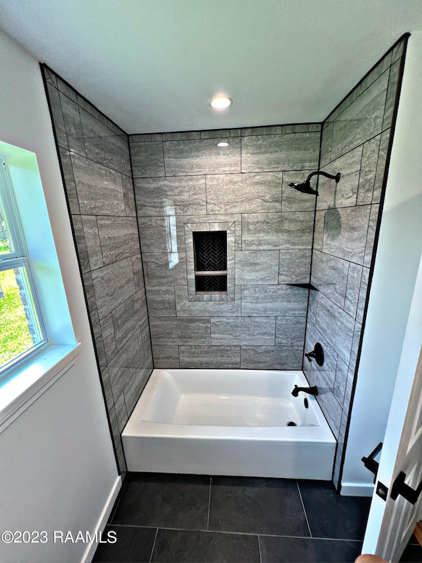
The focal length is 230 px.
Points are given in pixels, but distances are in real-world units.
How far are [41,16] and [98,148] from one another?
68cm

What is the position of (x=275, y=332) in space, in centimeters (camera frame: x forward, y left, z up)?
(227, -63, -50)

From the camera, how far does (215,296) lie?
7.33ft

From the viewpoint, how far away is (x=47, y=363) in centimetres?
107

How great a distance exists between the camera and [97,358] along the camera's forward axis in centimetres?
140

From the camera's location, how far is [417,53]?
3.05 ft

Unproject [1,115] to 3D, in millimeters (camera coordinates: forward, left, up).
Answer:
(869, 790, 626)

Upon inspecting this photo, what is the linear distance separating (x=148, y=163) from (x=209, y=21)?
4.02ft

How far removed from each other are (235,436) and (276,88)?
2230 millimetres

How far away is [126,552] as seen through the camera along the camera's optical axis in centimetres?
133

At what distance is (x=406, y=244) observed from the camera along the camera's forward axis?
3.56ft

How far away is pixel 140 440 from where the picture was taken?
169 centimetres

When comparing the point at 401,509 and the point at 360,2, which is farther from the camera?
the point at 401,509

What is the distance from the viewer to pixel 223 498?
5.23 ft

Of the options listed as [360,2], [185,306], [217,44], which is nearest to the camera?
[360,2]

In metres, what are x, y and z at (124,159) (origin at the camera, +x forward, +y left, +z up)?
(1.87, 0.70, 0.99)

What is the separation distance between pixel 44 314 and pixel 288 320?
1.92m

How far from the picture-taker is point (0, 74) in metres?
0.87

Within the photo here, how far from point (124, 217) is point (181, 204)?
0.50 meters

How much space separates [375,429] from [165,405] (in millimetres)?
1647

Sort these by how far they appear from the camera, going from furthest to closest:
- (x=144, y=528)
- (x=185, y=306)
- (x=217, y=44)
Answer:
(x=185, y=306) > (x=144, y=528) > (x=217, y=44)

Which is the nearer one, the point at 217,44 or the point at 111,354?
the point at 217,44
